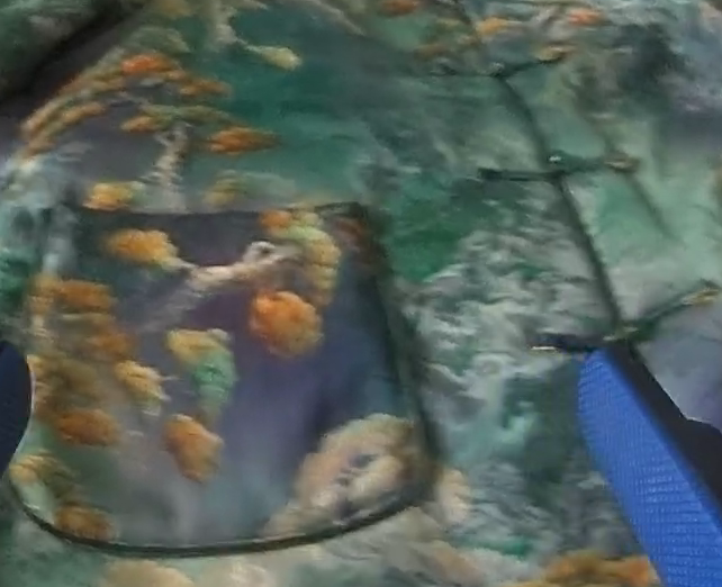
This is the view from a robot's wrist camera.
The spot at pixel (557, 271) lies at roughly 29.2 centimetres from the camera.
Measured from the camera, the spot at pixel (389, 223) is 30.0 centimetres away.
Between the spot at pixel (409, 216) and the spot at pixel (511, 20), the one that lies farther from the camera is the spot at pixel (511, 20).
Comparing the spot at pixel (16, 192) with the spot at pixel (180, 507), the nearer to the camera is the spot at pixel (180, 507).
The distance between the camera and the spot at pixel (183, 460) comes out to 22.2 centimetres.
